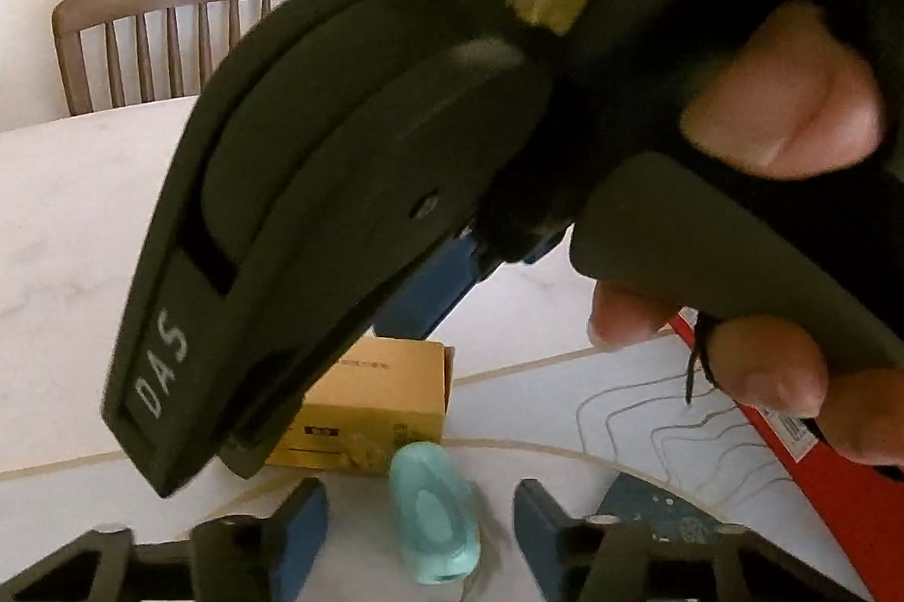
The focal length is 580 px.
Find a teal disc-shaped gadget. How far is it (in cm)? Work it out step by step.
Position in the image: (432, 499)
Edge pixels: (427, 442), (446, 582)
Size in the image = √((446 − 427)² + (582 − 442)²) = 141 px
Physical size ≈ 3.8 cm
Depth = focal length × physical size / size in the image = 580 × 3.8 / 141 = 15.6 cm
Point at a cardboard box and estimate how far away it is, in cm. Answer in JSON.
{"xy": [385, 393], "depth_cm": 16.4}
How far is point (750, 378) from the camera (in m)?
0.09
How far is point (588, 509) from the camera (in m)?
0.18
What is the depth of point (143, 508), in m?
0.16
